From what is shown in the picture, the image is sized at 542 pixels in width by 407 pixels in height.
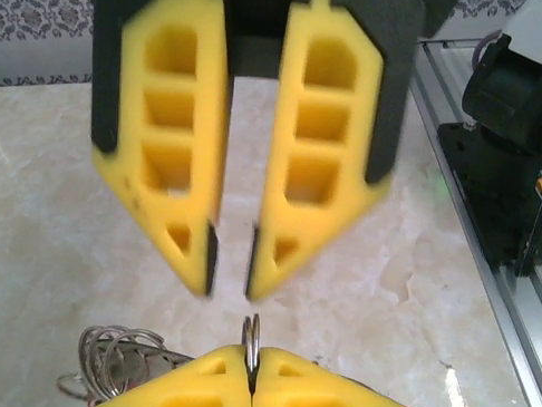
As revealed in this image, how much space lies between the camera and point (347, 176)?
0.297 ft

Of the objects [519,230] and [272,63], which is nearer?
[272,63]

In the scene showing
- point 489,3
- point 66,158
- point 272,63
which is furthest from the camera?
point 489,3

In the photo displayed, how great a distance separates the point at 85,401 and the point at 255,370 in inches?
12.03

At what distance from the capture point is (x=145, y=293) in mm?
388

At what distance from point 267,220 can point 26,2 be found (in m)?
0.725

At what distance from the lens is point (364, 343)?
13.75 inches

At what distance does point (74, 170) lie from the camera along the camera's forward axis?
511 millimetres

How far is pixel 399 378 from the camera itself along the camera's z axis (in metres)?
0.329

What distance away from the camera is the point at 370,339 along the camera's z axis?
351 millimetres

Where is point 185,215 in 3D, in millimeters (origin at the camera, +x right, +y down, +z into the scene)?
(-18, 3, 91)

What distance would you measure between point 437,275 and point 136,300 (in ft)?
0.876

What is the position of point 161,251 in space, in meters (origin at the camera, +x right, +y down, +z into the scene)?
(-0.023, 0.010, 0.093)

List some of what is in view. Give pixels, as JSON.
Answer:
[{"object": "thin double-wire ring", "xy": [251, 338]}]

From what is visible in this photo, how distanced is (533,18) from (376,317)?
0.259m

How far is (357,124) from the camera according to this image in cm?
8.9

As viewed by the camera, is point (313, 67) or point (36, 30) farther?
point (36, 30)

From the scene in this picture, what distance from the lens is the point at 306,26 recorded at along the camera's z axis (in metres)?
0.087
